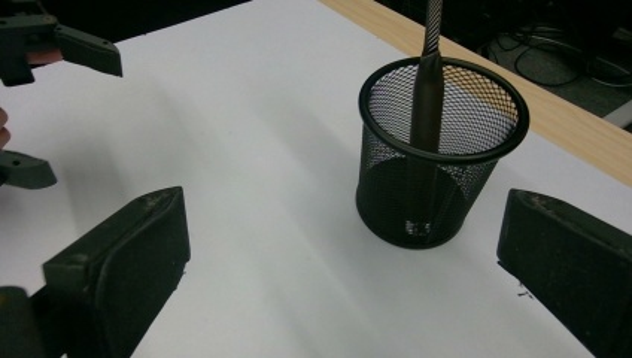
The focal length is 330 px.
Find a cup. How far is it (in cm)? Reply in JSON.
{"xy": [438, 185], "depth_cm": 17.7}
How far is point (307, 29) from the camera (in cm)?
42.9
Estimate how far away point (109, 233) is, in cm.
6.1
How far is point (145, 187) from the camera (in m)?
0.277
